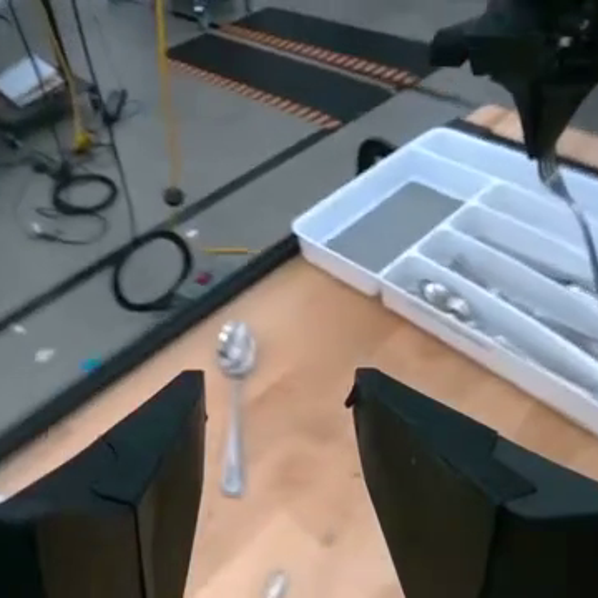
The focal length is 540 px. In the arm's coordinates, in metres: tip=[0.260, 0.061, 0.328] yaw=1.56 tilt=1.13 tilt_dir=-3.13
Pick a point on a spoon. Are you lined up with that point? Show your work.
Spoon: pixel (238, 348)
Where the gripper would land if lowered vertically: below the picture
Gap right in the picture ≈ -0.018 m
Gap up in the picture ≈ 0.286 m
Picture right, in the arm's axes = (cos(yaw), sin(yaw)) = (cos(1.56), sin(1.56)) = (0.011, 1.000)
Picture up, in the arm's axes = (-sin(yaw), cos(yaw)) = (-1.000, 0.011)
Move = gap right × picture right + gap up × picture up = -0.018 × (0.011, 1.000) + 0.286 × (-1.000, 0.011) = (-0.286, -0.015) m
New position = tip + move = (0.260, 0.061) + (-0.286, -0.015) = (-0.026, 0.046) m
Length of the move = √((-0.286)² + (-0.015)²) = 0.286 m
Lined up (within 0.02 m)? 0.286 ≥ 0.02, so no
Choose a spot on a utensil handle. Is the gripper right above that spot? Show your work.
Utensil handle: pixel (233, 480)
Where the gripper would land if lowered vertically: below the picture
Gap right in the picture ≈ -0.026 m
Gap up in the picture ≈ 0.153 m
Picture right, in the arm's axes = (cos(yaw), sin(yaw)) = (cos(1.56), sin(1.56)) = (0.011, 1.000)
Picture up, in the arm's axes = (-sin(yaw), cos(yaw)) = (-1.000, 0.011)
Move = gap right × picture right + gap up × picture up = -0.026 × (0.011, 1.000) + 0.153 × (-1.000, 0.011) = (-0.153, -0.024) m
New position = tip + move = (0.260, 0.061) + (-0.153, -0.024) = (0.107, 0.037) m
Length of the move = √((-0.153)² + (-0.024)²) = 0.155 m
Lined up (within 0.02 m)? 0.155 ≥ 0.02, so no
